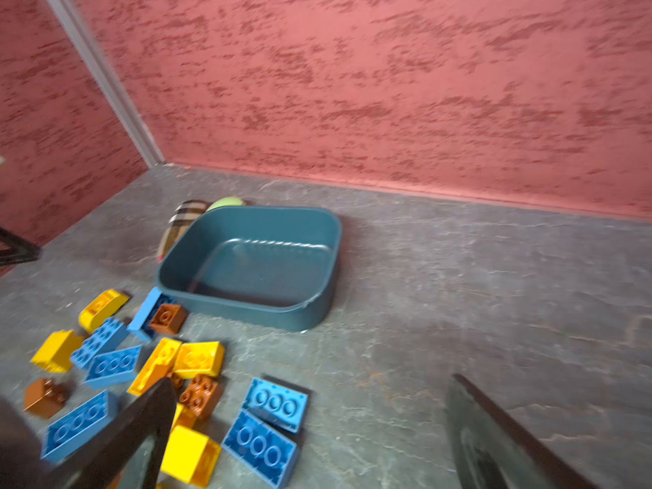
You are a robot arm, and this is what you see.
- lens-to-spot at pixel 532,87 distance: 0.350 meters
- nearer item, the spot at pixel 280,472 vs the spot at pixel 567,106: the spot at pixel 280,472
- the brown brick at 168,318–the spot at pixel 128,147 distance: 0.632 meters
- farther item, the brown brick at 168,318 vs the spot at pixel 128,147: the spot at pixel 128,147
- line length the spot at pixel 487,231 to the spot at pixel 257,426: 0.371 meters
